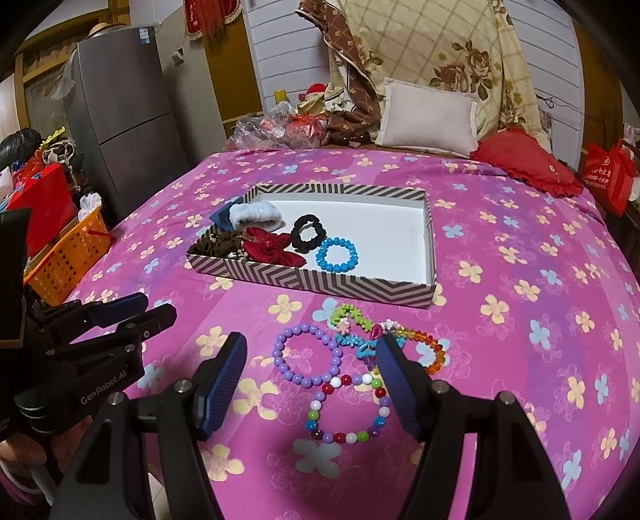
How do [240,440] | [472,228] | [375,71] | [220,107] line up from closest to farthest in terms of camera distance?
1. [240,440]
2. [472,228]
3. [375,71]
4. [220,107]

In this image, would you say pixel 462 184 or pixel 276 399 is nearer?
pixel 276 399

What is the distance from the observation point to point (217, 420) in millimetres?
74

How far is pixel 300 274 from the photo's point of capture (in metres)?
0.267

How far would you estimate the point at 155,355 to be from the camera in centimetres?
24.5

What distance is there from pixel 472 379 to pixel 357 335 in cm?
12.5

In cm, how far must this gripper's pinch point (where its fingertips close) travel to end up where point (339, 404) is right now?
9.6

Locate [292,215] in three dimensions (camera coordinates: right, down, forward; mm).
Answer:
(-28, -103, 426)

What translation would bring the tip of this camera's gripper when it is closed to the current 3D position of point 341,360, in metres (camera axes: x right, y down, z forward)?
(0.030, 0.044, 0.088)

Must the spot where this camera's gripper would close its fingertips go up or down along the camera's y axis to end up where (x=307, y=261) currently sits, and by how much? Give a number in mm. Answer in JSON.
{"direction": "up", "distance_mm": 52}

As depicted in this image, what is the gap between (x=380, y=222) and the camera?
37.0cm

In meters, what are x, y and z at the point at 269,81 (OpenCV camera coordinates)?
(-0.214, -1.066, 1.034)

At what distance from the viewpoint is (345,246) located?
332mm

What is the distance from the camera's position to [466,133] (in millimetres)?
668

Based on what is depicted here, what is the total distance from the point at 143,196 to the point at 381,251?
137.9cm

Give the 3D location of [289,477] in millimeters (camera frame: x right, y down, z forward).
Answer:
(-15, 159, 142)

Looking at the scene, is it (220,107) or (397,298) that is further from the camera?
(220,107)

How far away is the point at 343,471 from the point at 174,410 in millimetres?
150

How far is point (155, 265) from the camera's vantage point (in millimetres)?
390

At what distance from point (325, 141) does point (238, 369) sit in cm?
100.4

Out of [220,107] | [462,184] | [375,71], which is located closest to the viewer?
[462,184]

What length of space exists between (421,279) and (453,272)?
0.161 ft

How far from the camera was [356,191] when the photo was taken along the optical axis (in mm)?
411

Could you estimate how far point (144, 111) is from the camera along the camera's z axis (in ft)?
3.041

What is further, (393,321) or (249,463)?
(393,321)

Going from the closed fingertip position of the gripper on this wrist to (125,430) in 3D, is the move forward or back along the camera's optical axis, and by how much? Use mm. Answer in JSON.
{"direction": "back", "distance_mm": 79}

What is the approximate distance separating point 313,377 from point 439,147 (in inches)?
35.34
